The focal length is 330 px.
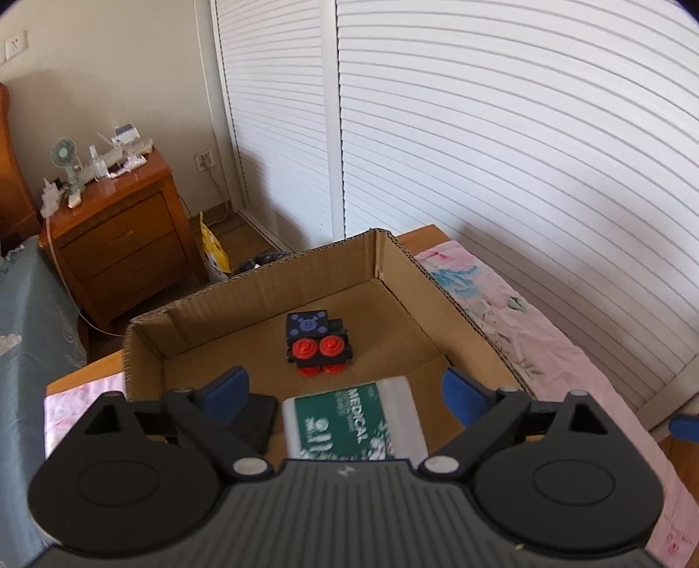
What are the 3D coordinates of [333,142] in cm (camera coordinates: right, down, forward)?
(-2.6, -33.0, 65.8)

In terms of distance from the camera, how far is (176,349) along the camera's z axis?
27.6cm

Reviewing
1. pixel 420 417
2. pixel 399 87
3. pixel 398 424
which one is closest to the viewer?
pixel 398 424

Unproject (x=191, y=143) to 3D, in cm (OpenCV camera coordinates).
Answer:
(-64.6, -62.8, 115.2)

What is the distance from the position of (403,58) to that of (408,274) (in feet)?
1.226

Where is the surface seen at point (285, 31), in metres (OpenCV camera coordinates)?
(-0.145, -0.636, 0.590)

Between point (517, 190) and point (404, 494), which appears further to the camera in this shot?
point (517, 190)

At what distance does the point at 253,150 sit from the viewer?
1.110 meters

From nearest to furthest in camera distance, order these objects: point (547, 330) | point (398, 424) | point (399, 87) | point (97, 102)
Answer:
1. point (398, 424)
2. point (547, 330)
3. point (399, 87)
4. point (97, 102)

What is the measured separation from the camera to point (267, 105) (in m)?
0.852

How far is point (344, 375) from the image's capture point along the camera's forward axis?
26.7 cm

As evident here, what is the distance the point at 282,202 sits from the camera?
3.665 feet

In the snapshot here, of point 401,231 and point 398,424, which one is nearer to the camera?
point 398,424

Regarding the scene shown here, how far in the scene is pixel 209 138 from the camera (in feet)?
3.915

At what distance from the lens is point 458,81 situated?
1.195ft

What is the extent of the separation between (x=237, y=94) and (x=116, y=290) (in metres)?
0.814

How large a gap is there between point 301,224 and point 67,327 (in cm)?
82.7

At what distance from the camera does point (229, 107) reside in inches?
42.98

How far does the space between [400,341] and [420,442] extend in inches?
4.60

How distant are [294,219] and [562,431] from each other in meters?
1.107

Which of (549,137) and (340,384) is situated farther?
(549,137)

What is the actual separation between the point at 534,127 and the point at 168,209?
97.3 centimetres

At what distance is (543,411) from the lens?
0.075 metres
